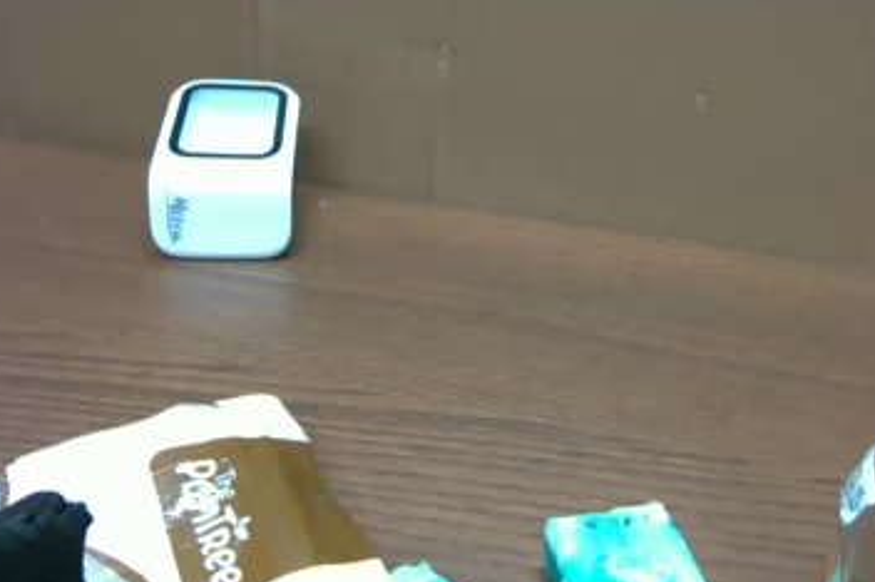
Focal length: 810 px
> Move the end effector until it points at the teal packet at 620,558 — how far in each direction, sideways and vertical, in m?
0.039 right, 0.157 down
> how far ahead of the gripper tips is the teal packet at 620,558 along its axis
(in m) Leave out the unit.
0.149
